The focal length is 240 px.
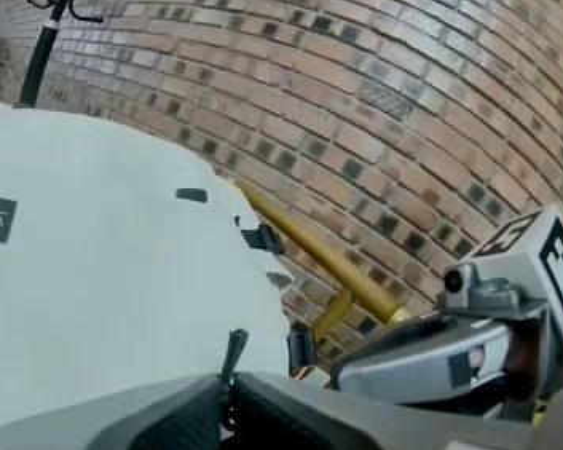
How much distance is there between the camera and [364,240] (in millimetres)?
595

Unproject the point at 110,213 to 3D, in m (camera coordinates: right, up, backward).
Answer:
(-0.115, 0.012, -0.140)

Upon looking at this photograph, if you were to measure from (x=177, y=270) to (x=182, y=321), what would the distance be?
0.04 metres

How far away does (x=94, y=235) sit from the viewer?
12.1cm

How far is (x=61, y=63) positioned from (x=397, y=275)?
5.307 ft

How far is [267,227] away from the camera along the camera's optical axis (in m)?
0.27

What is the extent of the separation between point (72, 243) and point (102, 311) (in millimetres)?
47

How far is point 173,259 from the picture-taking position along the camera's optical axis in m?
0.15

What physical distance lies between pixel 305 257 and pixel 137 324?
544 millimetres

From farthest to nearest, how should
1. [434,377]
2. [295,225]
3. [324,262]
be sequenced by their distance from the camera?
[295,225]
[324,262]
[434,377]

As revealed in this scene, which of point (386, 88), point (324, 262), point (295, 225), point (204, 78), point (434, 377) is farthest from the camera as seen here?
point (204, 78)

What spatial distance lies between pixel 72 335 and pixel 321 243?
0.28 metres

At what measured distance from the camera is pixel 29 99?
414mm

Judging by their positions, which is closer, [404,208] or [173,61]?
[404,208]

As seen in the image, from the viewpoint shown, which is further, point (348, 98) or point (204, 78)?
point (204, 78)

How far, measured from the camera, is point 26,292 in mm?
74

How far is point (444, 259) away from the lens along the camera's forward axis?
1.819 ft

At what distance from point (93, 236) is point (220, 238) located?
97 millimetres

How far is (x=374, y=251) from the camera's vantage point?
0.59 m

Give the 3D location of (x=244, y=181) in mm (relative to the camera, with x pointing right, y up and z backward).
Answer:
(-96, 119, -646)

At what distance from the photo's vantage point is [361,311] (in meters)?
0.61

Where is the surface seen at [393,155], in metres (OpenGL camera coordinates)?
(0.261, 0.163, -0.560)

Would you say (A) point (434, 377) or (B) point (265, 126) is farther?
(B) point (265, 126)
